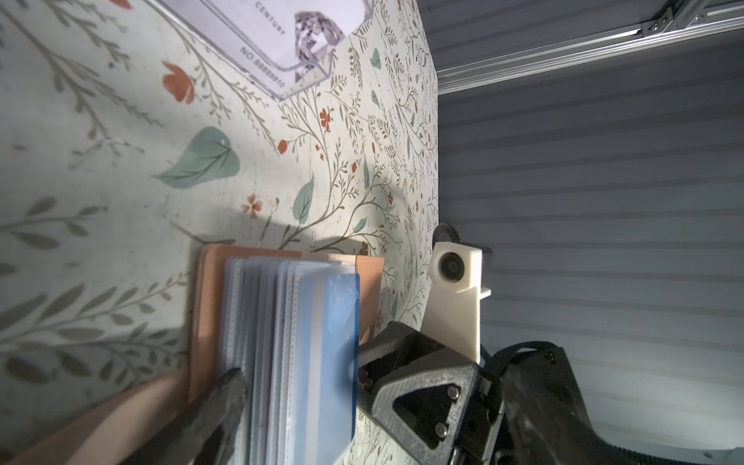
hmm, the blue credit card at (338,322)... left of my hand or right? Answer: Left.
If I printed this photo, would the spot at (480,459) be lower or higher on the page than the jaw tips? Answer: Lower.
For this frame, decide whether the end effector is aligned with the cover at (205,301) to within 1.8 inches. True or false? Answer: False.
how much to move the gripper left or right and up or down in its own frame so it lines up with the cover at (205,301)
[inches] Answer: 2.3 inches left / 1.0 inches up.
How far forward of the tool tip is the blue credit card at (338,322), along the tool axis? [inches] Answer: Roughly 1.4 inches.
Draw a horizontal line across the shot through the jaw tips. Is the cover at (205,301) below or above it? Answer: Above.
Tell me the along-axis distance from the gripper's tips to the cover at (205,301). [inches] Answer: Roughly 0.5 inches.
